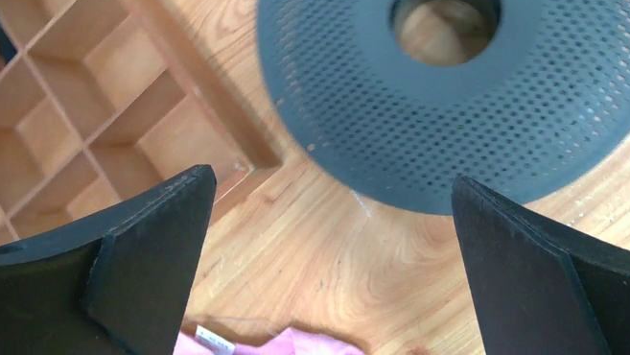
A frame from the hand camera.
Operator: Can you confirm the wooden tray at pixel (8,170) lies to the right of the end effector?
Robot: No
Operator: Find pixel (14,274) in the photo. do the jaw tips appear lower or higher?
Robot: Higher
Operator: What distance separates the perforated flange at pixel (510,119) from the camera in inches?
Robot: 7.6 in
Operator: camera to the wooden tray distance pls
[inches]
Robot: 12.4 in
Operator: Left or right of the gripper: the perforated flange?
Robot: Right
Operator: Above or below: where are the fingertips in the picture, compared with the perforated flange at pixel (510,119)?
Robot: Below
